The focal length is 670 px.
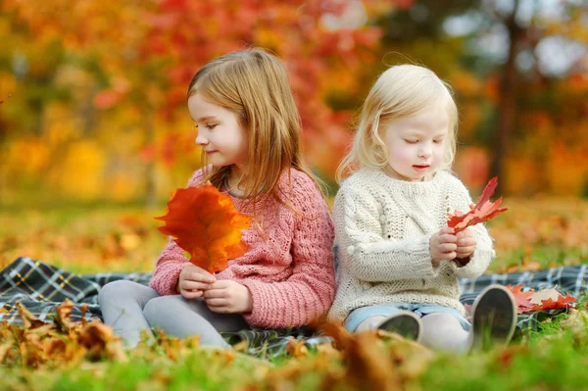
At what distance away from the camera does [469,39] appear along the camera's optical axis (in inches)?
536

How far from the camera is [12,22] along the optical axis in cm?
1127

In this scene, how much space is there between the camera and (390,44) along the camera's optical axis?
13078mm

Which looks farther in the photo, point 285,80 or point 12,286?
point 12,286

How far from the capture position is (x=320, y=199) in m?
2.70

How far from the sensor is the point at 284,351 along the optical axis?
2119 millimetres

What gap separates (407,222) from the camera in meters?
2.54

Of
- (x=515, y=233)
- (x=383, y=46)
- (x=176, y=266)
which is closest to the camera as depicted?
(x=176, y=266)

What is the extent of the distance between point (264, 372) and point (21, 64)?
12.7 m

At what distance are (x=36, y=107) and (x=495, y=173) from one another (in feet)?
29.6

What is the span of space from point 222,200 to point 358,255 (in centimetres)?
59

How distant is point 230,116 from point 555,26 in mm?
12032

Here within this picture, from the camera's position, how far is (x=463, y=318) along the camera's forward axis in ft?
7.87

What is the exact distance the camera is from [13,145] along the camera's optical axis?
14.9 meters

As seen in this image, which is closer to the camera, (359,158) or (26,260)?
(359,158)

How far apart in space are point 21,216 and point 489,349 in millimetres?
7834

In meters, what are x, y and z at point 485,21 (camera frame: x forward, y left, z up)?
(12.90, -3.71, 3.37)

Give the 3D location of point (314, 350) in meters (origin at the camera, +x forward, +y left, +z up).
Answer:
(2.08, -0.06, -0.48)

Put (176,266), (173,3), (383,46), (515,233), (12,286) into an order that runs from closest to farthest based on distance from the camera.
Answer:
1. (176,266)
2. (12,286)
3. (515,233)
4. (173,3)
5. (383,46)

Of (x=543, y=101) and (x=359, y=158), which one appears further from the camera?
(x=543, y=101)

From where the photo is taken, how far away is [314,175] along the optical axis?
9.00 feet

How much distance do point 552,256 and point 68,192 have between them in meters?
13.2

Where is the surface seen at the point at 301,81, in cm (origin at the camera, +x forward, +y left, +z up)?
(712, -8, 121)
